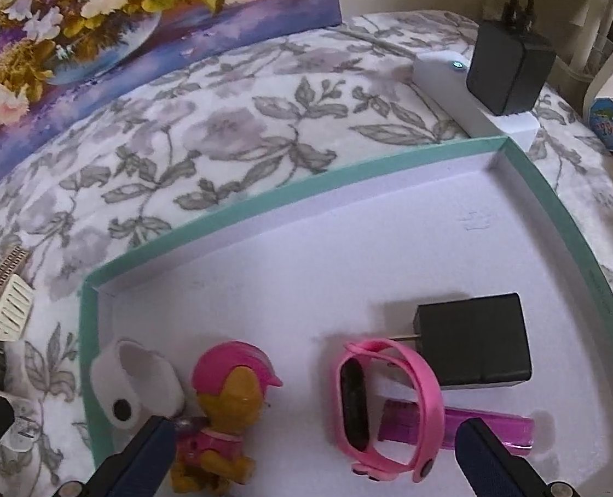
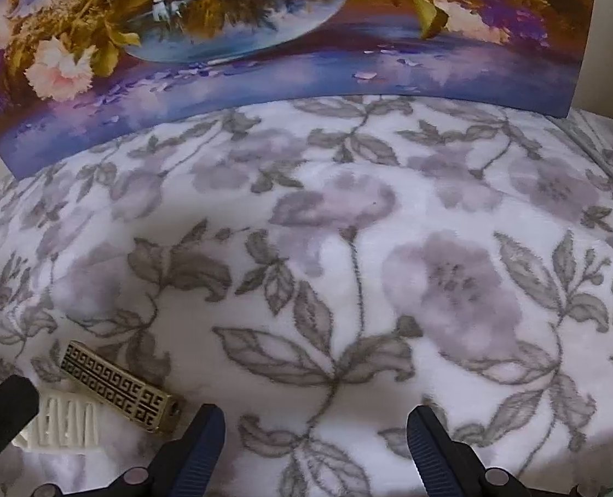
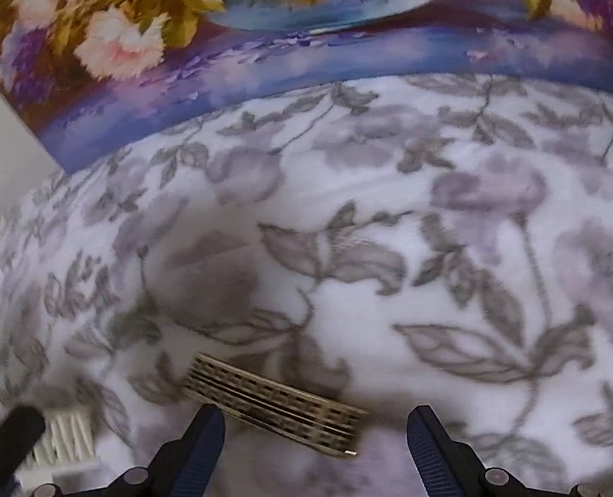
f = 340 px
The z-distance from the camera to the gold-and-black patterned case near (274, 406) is 4.7 inches.
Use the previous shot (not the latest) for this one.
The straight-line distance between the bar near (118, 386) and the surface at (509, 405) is 7.3 inches.
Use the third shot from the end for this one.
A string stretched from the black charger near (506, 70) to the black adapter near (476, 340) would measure 6.8 inches.
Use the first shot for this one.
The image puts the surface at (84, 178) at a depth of 10.6 inches.
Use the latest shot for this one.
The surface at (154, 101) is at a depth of 9.7 inches.
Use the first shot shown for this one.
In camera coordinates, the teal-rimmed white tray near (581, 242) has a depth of 5.8 inches.
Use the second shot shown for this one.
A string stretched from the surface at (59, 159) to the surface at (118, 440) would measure 11.8 inches.
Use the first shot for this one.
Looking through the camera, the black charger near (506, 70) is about 6.6 inches away.
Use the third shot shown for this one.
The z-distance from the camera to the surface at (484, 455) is 3.9 inches.
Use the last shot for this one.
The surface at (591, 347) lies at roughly 4.1 inches from the camera.
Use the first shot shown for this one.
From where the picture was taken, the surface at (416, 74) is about 10.2 inches away.
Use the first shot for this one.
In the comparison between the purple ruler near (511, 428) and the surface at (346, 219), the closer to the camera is the purple ruler near (511, 428).
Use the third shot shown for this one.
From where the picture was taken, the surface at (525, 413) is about 4.0 inches away.
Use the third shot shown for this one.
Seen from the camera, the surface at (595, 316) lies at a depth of 4.4 inches.
